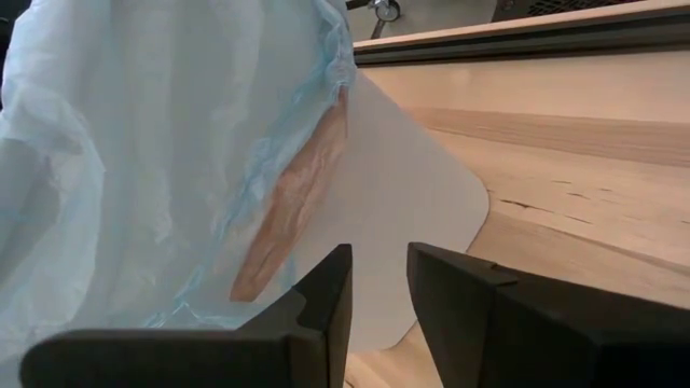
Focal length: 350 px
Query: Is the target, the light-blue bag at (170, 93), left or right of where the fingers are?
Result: left
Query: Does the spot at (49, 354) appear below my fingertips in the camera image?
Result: yes
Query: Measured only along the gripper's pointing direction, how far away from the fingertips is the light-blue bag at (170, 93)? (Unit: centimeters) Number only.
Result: 3.1
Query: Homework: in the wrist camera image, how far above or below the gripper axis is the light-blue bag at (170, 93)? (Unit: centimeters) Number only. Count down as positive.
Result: -4.7
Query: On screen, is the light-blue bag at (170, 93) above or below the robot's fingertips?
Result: above
